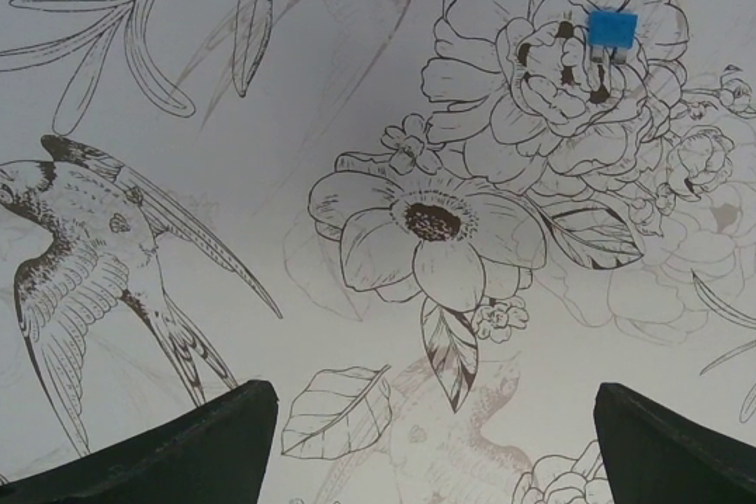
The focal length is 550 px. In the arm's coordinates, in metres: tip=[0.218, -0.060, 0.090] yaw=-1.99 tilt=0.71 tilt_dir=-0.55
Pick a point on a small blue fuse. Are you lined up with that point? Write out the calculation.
Small blue fuse: pixel (613, 28)
Going straight down, the gripper lands at: (403, 332)
Error right in the image: about 0.085 m
Error up in the image: about 0.123 m
Image right, in the arm's axes = (cos(yaw), sin(yaw)) = (cos(-1.99), sin(-1.99)) = (-0.407, -0.913)
Image up, in the arm's axes = (-sin(yaw), cos(yaw)) = (0.913, -0.407)
Move = error right * image right + error up * image up = 0.085 * (-0.407, -0.913) + 0.123 * (0.913, -0.407) = (0.078, -0.128) m
Target = tip + move = (0.218, -0.060) + (0.078, -0.128) = (0.296, -0.188) m
Length of the move = sqrt(0.078^2 + (-0.128)^2) = 0.150 m
Lined up (within 0.02 m)? 0.150 >= 0.02, so no
